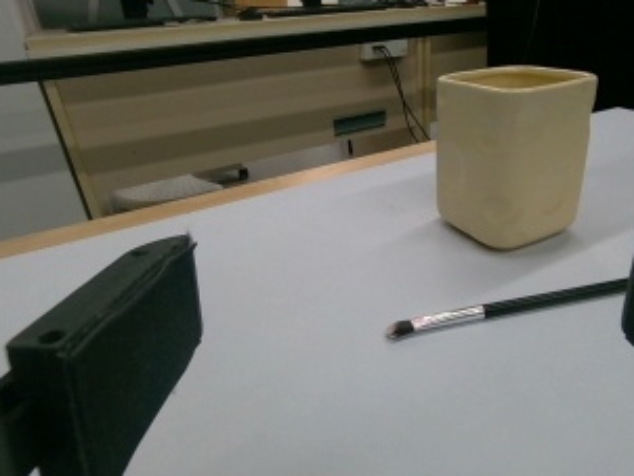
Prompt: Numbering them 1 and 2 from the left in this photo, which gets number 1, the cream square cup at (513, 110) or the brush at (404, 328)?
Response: the brush

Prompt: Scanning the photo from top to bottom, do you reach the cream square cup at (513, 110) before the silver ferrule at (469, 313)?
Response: yes

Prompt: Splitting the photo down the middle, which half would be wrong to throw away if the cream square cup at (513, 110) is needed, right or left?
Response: right

